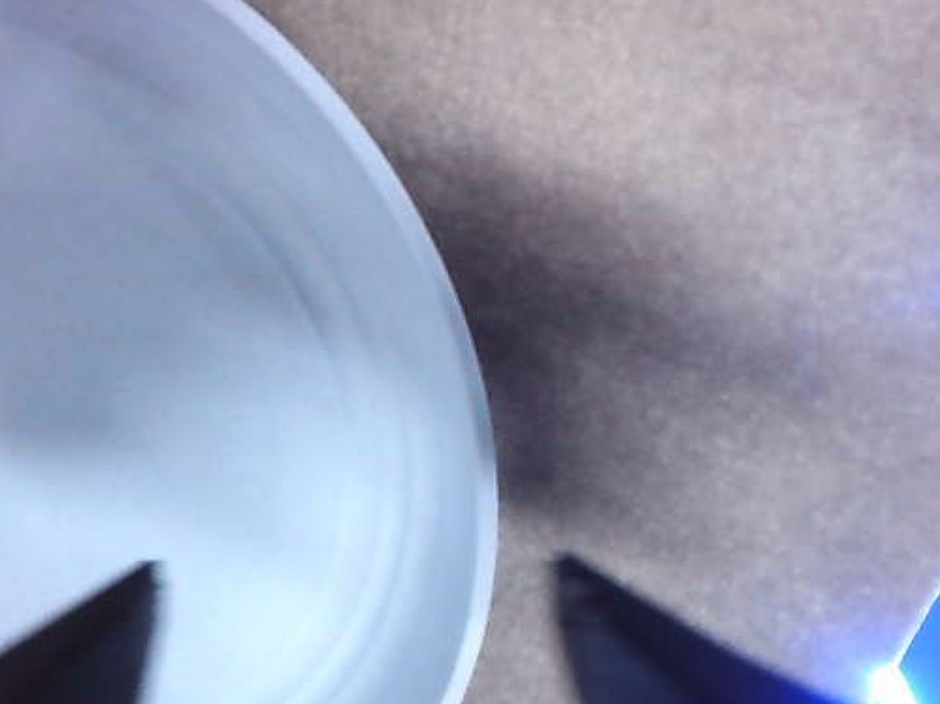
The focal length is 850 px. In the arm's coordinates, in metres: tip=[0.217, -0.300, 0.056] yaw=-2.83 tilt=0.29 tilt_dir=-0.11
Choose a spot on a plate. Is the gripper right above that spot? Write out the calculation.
Plate: pixel (102, 302)
Where the gripper would land: (415, 525)
Offset right in the image ~ -0.064 m
Offset up in the image ~ 0.039 m
Image right, in the arm's axes = (cos(yaw), sin(yaw)) = (cos(-2.83), sin(-2.83)) = (-0.952, -0.307)
Image up, in the arm's axes = (-sin(yaw), cos(yaw)) = (0.307, -0.952)
Move = offset right * image right + offset up * image up = -0.064 * (-0.952, -0.307) + 0.039 * (0.307, -0.952) = (0.073, -0.017) m
Goal = tip + move = (0.217, -0.300) + (0.073, -0.017) = (0.290, -0.317) m
Distance to move = sqrt(0.073**2 + (-0.017)**2) = 0.075 m
Lined up (within 0.02 m)? 0.075 >= 0.02, so no
